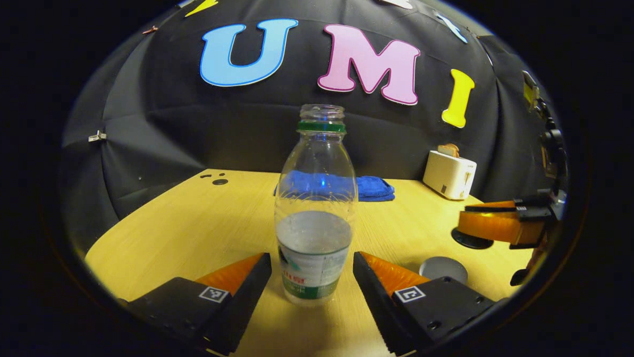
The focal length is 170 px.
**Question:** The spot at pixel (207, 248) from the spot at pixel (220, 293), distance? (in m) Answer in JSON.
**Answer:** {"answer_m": 0.179}

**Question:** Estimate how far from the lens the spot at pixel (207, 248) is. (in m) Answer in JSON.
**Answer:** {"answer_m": 0.194}

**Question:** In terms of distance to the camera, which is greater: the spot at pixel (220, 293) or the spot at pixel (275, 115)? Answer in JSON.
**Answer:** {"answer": "spot at pixel (275, 115)"}

